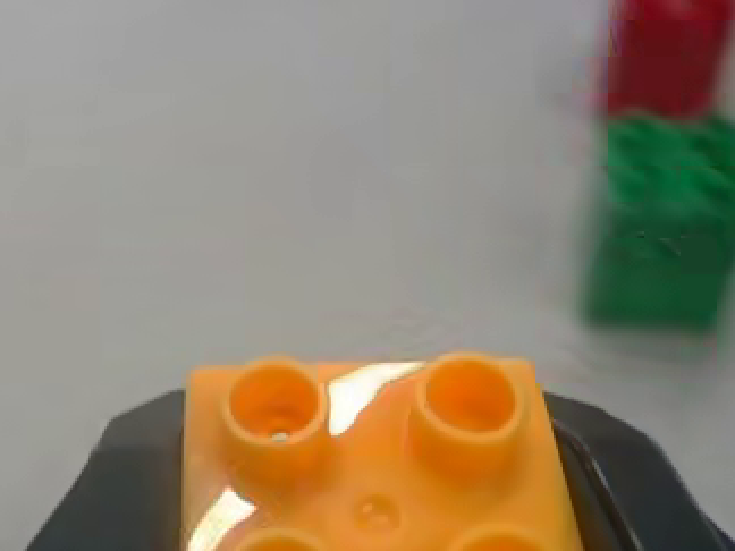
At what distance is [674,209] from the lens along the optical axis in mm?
209

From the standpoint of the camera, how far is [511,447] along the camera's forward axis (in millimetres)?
76

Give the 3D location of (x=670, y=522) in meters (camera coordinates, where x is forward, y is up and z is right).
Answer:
(0.070, -0.019, 0.023)

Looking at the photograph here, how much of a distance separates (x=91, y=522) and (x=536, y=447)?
3.8 cm

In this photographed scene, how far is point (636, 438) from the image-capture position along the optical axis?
8.0 centimetres

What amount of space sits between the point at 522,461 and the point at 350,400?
0.052 ft

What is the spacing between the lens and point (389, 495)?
0.246ft

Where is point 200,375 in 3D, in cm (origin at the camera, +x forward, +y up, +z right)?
(8.1, -0.9, -1.5)

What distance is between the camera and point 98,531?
0.07 metres

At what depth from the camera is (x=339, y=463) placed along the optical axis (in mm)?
77

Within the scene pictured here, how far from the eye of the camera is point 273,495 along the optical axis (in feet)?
0.24

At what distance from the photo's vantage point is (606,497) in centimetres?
7.3

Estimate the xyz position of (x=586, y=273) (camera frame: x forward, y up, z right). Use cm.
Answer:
(22.6, 0.0, 5.2)

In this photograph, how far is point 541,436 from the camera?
0.262 ft
